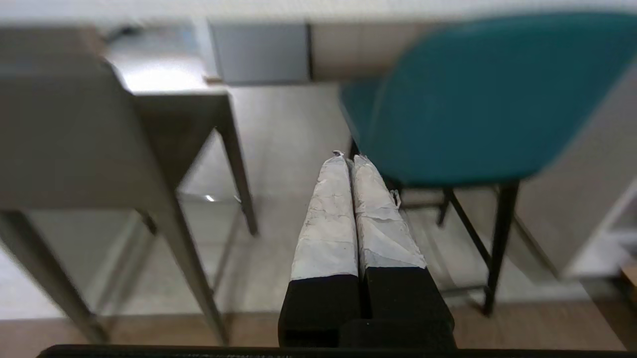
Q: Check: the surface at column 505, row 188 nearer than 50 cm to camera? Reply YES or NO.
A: NO
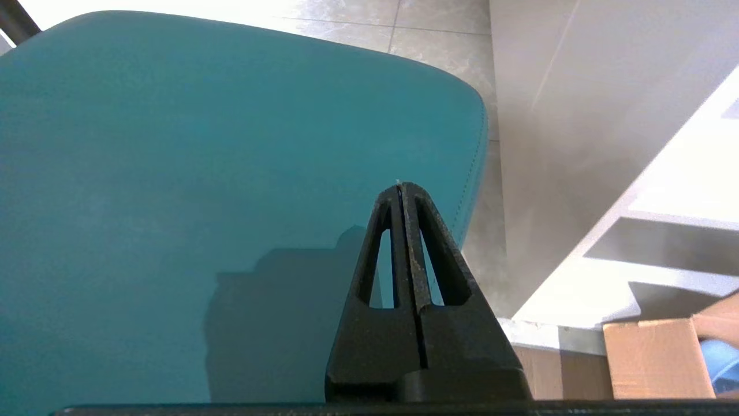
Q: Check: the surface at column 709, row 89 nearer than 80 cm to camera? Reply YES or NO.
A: YES
